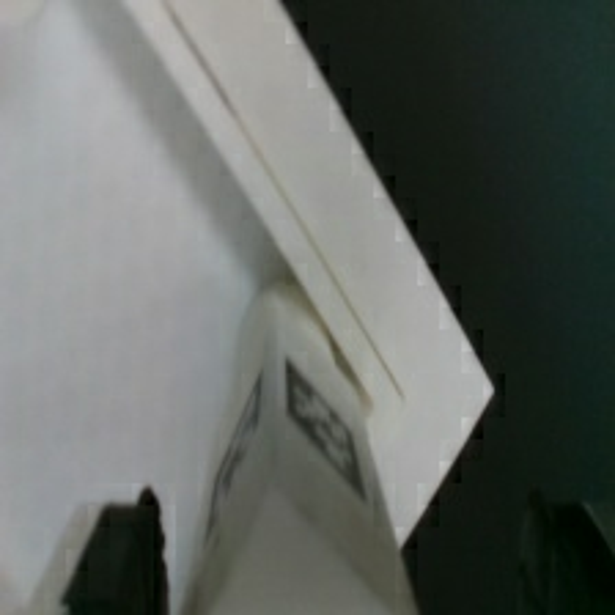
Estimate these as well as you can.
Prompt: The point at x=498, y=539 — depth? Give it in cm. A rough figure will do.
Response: 17 cm

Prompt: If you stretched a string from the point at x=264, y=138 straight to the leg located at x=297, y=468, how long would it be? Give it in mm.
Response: 62 mm

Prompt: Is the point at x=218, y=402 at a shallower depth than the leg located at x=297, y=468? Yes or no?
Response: no

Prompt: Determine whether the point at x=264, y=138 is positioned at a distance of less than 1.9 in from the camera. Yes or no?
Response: no

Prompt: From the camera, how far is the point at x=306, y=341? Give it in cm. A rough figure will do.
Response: 12 cm

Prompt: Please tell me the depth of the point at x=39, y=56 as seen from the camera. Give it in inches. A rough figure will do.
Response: 5 in

